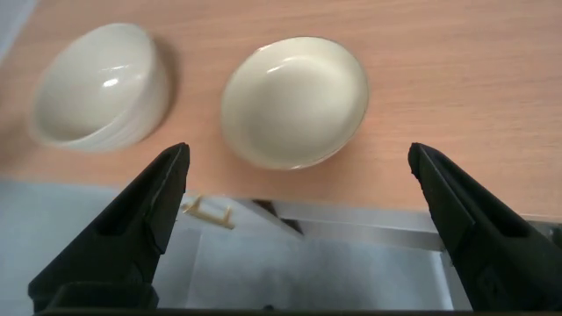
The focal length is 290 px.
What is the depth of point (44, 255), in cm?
57.2
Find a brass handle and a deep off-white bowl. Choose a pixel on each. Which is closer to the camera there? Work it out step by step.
Brass handle: pixel (190, 209), depth ~ 38.8 cm
Deep off-white bowl: pixel (295, 96), depth ~ 28.9 cm
Comparison: 28.9 < 38.8
Answer: deep off-white bowl
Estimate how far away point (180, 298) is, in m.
1.005
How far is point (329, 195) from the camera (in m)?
0.241
